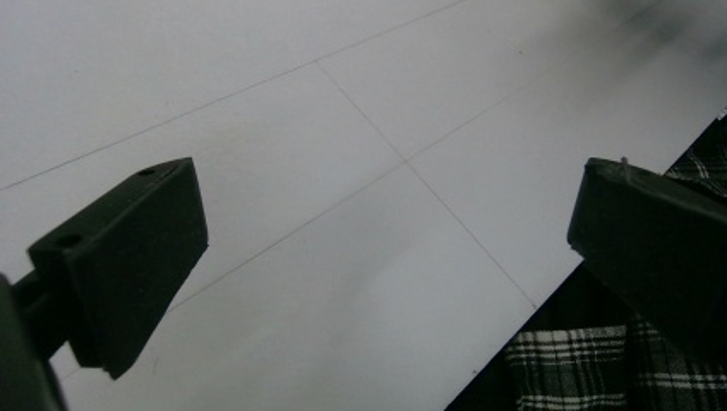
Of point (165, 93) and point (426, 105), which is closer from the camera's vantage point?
point (165, 93)

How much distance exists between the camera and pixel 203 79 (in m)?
0.22

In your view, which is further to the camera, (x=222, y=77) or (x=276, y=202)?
(x=222, y=77)

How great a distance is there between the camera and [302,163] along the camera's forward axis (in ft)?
0.67

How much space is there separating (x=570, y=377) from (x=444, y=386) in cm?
10.4

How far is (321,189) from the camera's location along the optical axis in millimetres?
199

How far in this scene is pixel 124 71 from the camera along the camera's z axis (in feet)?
0.69

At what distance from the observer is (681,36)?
34.0cm

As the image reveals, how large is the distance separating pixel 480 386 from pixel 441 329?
6.2 cm

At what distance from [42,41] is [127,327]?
23.1 cm

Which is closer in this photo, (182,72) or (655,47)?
(182,72)

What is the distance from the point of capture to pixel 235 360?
154 millimetres

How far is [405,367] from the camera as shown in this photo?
166 millimetres

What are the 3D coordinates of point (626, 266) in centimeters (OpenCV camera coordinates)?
(5.3, 1.2, 7.3)

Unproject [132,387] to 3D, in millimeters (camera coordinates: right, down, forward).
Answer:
(-89, 71, 142)

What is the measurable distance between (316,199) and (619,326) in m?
0.20

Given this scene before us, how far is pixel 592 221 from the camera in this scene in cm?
8.1

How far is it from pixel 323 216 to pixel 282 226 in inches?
0.85

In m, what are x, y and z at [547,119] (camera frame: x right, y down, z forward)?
(0.129, -0.060, 0.257)

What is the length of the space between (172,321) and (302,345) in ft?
0.18

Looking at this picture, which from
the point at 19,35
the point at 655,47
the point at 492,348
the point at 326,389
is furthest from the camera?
the point at 655,47

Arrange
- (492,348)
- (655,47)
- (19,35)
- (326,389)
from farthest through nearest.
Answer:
(655,47)
(19,35)
(492,348)
(326,389)

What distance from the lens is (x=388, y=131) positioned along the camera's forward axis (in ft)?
0.74
